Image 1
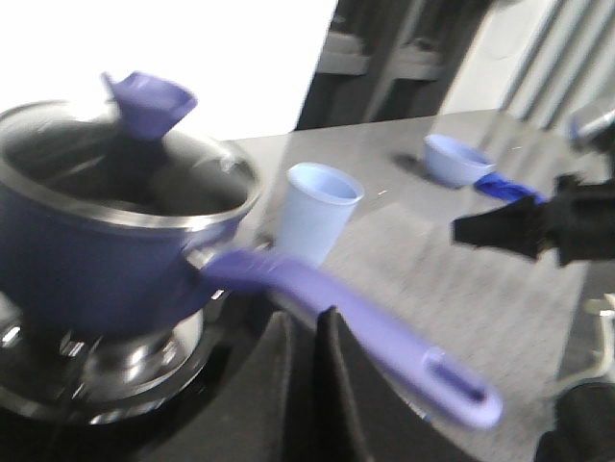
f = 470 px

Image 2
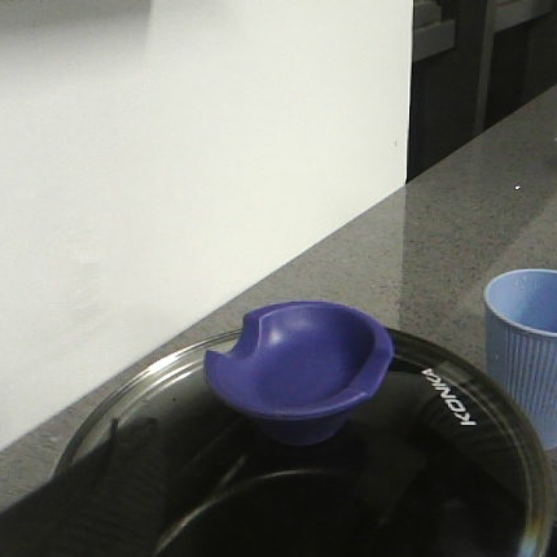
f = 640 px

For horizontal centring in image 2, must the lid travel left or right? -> left
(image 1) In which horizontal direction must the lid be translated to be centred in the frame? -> right
